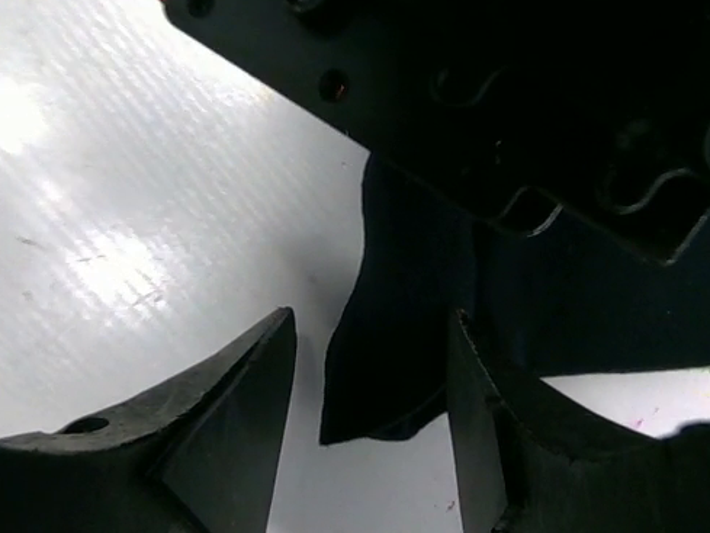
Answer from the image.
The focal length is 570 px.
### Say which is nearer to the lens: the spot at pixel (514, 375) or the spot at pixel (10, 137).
spot at pixel (514, 375)

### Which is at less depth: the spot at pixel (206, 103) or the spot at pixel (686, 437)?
spot at pixel (686, 437)

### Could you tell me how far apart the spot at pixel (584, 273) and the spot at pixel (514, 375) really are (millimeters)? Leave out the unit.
82

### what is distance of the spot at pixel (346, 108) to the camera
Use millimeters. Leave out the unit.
65

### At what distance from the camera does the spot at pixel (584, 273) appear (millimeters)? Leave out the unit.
167

